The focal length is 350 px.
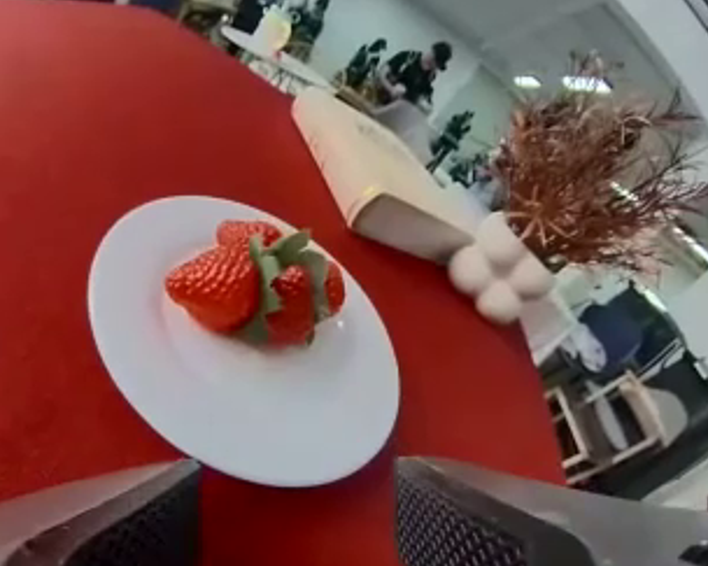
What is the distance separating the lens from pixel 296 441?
123 mm

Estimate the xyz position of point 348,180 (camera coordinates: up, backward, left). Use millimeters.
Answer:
(87, -295, 4)

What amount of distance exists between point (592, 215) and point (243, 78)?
42.2 centimetres

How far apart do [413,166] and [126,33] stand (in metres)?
0.368

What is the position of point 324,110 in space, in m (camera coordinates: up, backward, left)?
(0.191, -0.367, 0.028)

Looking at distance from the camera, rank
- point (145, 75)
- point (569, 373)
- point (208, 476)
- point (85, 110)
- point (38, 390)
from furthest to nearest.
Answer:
1. point (569, 373)
2. point (145, 75)
3. point (85, 110)
4. point (208, 476)
5. point (38, 390)

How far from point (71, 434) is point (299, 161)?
29.2cm

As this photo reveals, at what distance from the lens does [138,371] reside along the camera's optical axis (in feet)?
0.321

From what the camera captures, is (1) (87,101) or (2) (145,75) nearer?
(1) (87,101)

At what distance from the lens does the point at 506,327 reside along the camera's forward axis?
0.381m

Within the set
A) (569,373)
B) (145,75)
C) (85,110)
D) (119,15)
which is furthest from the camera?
(569,373)

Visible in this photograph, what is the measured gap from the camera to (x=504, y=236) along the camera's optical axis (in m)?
0.325

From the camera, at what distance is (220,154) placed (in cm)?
24.3

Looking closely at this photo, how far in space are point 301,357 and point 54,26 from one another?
38.7 centimetres

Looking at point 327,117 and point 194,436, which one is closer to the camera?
point 194,436

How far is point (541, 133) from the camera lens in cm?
28.8

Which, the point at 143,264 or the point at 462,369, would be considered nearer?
the point at 143,264

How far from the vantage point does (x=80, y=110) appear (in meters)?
0.174

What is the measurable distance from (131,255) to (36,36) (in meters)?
0.279

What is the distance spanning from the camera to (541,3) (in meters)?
2.876

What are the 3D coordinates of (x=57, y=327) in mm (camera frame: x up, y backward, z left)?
(-15, -96, 102)

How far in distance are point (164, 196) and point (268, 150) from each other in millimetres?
146

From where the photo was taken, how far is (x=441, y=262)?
0.367 metres
